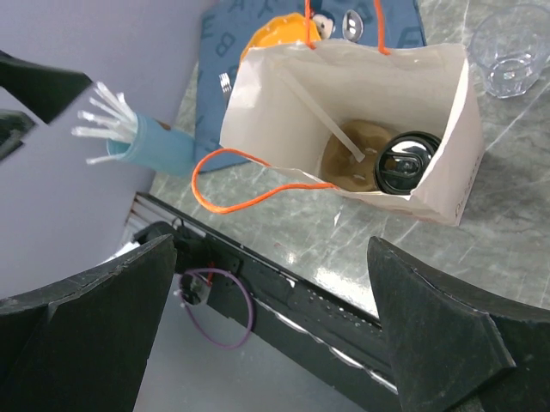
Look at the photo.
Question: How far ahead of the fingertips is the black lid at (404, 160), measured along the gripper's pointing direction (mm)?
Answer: 212 mm

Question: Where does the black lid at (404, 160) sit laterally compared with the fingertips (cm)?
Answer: right: 14.7 cm

